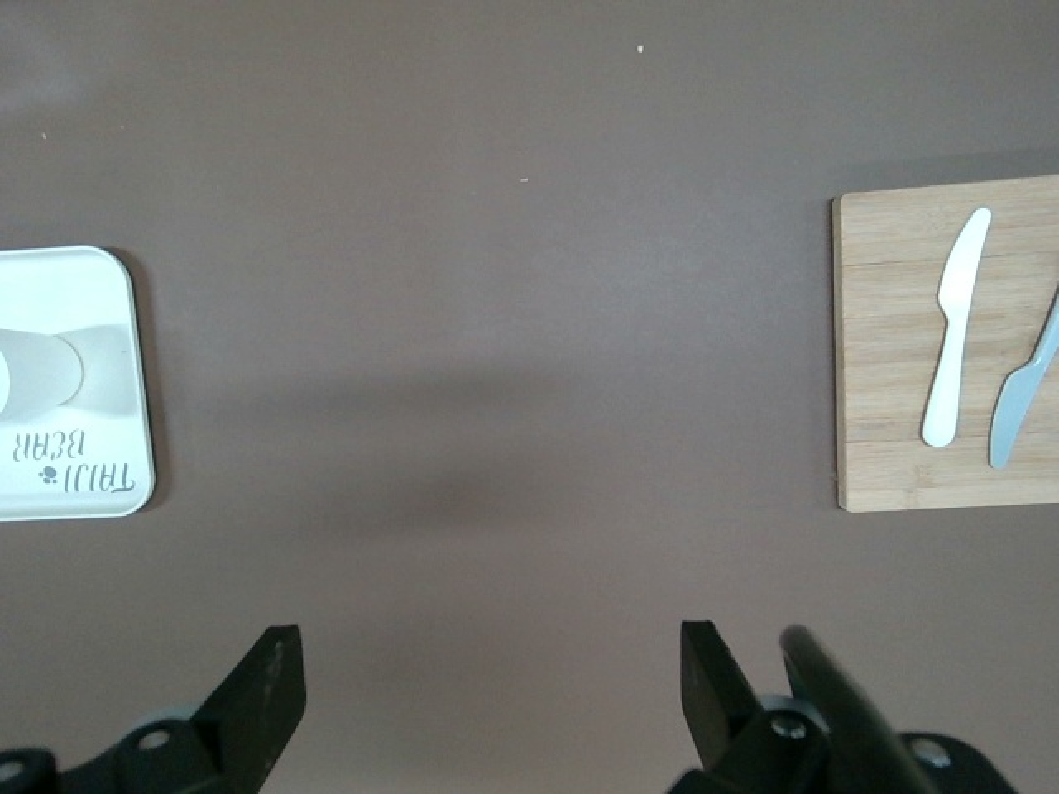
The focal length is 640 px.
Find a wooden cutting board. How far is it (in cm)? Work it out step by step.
Location: (896, 235)
Endpoints: (945, 185), (950, 506)
Size in the image = sqrt((950 - 945)**2 + (506 - 185)**2) = 321 px
Actual size ~ 23.6 cm
Depth = focal length * actual size / size in the image = 640 * 23.6 / 321 = 47.1 cm
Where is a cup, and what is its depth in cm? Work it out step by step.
Location: (42, 371)
Endpoints: (41, 334), (41, 412)
Size in the image = 412 - 334 = 78 px
Actual size ~ 6.0 cm
Depth = focal length * actual size / size in the image = 640 * 6.0 / 78 = 49.2 cm
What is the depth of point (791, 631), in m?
0.499
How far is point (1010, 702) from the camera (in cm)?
50.6
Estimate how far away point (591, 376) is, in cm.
49.8
